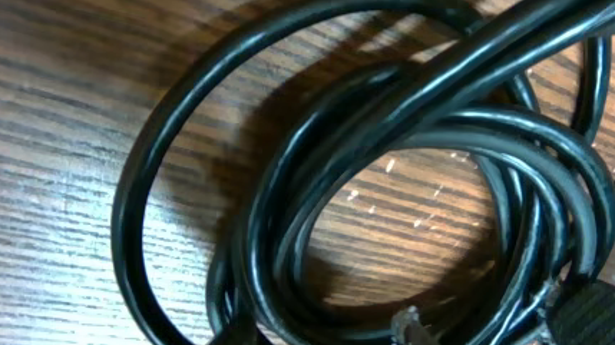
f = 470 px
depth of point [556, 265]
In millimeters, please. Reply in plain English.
From the lens, point [556, 265] is about 115 mm away.
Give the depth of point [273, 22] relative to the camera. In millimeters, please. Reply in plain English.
Along the camera's viewing axis, point [273, 22] is 81 mm out.
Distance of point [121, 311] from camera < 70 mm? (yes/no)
No
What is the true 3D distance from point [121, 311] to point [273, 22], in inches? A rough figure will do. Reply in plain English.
Point [121, 311] and point [273, 22] sit about 3 in from each other.
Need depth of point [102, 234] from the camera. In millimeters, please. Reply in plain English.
From the viewpoint of this photo, point [102, 234] is 99 mm away.
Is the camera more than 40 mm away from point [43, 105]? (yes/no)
Yes
